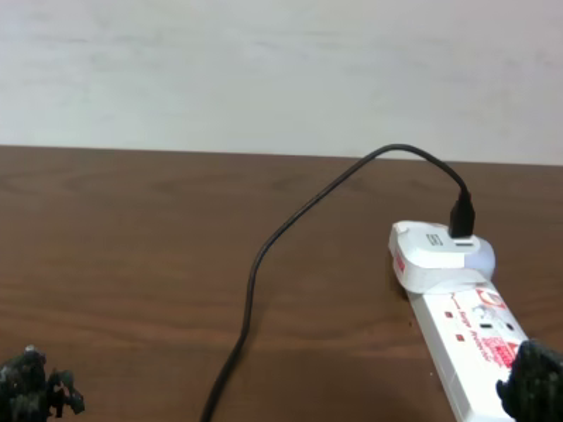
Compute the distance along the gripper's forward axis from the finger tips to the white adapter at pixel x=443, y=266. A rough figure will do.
approximately 9 inches
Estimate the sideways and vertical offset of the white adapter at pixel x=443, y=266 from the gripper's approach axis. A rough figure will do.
5 inches to the right / 4 inches down
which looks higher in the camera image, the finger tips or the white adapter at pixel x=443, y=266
the white adapter at pixel x=443, y=266
